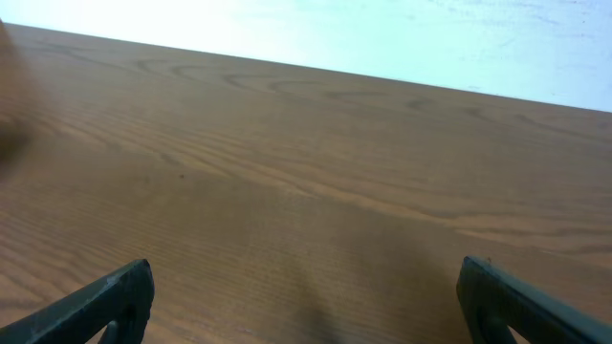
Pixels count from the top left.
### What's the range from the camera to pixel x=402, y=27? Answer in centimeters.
It's about 52.7 centimeters away.

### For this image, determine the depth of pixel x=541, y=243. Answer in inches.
The camera is 11.7 inches from pixel x=541, y=243.

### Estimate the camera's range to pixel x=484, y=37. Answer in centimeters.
The camera is 49.9 centimeters from pixel x=484, y=37.

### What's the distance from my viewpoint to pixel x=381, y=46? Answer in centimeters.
Depth: 55.4 centimeters.

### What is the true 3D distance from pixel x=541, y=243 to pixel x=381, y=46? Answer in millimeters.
About 401 millimeters, straight-line.

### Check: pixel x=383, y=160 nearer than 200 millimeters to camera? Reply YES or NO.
NO

